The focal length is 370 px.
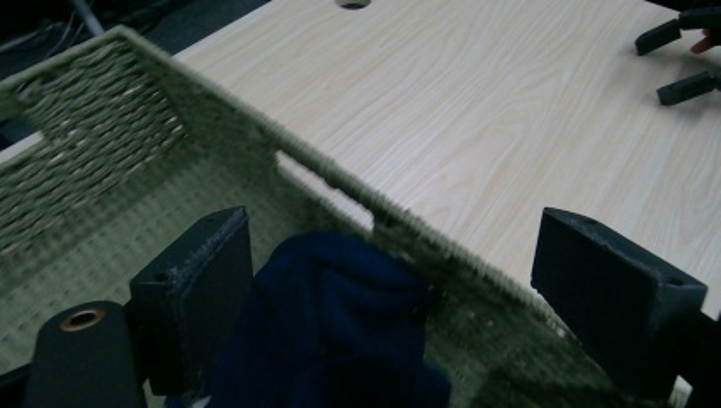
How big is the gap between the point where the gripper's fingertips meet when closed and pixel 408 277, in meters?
0.090

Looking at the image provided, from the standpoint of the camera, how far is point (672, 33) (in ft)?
1.338

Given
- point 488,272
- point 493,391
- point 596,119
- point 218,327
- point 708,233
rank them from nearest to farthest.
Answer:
point 218,327
point 488,272
point 493,391
point 708,233
point 596,119

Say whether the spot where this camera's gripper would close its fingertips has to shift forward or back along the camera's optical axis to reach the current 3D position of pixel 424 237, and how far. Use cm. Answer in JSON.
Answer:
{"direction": "forward", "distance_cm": 5.8}

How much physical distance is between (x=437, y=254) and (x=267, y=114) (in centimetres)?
27.0

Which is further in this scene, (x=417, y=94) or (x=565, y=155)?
(x=417, y=94)

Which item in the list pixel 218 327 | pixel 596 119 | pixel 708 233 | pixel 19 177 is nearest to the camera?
pixel 218 327

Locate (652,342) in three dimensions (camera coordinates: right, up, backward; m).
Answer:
(0.052, -0.025, -0.065)

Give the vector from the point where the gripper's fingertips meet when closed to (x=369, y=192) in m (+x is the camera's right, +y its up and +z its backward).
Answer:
(-0.005, 0.013, -0.069)

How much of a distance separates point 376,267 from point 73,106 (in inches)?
9.91

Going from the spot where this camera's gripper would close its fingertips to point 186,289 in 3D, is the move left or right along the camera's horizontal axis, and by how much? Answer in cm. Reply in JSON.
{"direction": "left", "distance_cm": 4.1}

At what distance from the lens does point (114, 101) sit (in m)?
0.285

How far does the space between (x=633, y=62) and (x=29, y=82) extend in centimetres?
57.3

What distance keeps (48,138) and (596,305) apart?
34.1 cm

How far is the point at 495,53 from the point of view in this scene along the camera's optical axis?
435 millimetres

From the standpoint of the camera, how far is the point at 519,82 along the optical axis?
40.6cm

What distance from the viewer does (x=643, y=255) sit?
0.070 meters

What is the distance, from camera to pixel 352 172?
0.339m

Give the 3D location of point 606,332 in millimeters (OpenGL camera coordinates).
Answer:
(50, -26, -74)

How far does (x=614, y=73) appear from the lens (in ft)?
1.366

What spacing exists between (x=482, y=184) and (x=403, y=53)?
19.9cm

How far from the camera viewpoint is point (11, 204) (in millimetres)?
271

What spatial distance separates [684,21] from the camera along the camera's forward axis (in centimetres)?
39.5

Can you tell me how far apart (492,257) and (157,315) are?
270 mm

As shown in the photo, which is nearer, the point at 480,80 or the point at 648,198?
the point at 648,198

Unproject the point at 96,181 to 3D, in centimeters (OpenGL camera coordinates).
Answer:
(-22.3, 2.0, -30.9)

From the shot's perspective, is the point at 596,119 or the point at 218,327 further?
the point at 596,119
